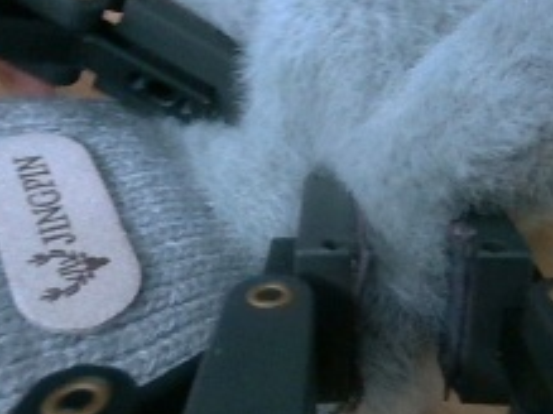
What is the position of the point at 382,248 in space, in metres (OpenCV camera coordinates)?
(0.017, 0.007, 0.087)

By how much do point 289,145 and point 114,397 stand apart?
54 mm

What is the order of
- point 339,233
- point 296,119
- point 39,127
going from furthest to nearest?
point 39,127 → point 296,119 → point 339,233

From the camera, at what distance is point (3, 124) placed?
12.6 centimetres

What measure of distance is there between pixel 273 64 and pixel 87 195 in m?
0.047

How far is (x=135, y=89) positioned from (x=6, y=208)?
3.5 centimetres

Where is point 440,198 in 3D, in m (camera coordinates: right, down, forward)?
(0.026, -0.001, 0.083)

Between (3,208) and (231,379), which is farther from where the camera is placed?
(3,208)

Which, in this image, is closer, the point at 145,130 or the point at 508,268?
the point at 508,268

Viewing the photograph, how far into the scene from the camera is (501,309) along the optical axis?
0.240ft

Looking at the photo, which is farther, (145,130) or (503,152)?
(145,130)

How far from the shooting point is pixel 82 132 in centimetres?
12.7

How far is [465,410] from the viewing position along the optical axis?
0.108 meters

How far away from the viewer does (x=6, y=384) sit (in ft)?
0.302

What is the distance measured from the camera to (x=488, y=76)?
7.8 cm

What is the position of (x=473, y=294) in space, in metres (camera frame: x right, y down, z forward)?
(0.027, 0.012, 0.073)

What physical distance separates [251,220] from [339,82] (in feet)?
0.107

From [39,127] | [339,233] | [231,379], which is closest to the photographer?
[231,379]

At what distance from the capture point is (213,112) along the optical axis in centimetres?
10.2

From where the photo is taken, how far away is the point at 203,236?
10.6cm

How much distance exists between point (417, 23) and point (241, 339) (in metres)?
0.072

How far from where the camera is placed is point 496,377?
2.97 inches

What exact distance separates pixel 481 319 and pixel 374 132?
33 mm
